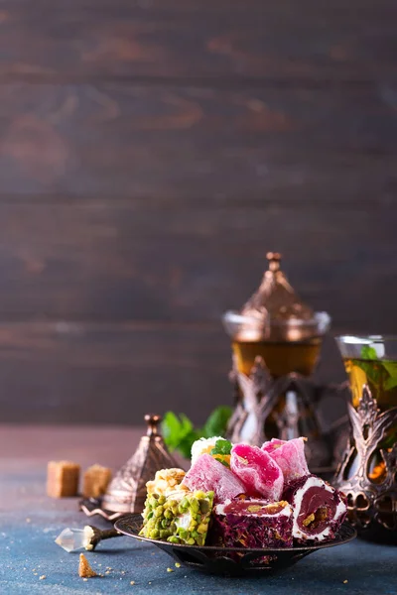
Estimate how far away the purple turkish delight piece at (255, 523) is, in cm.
73.8
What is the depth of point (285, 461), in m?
0.770
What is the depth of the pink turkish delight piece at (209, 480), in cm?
75.4
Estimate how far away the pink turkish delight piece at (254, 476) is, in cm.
75.6
